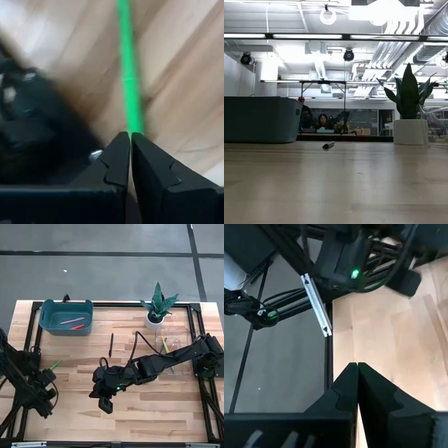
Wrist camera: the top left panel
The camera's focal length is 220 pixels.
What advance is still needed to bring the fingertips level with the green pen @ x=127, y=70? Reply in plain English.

9.0 centimetres ahead.

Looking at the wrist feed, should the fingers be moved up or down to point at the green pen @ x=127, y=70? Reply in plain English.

Up, as the camera sees it.

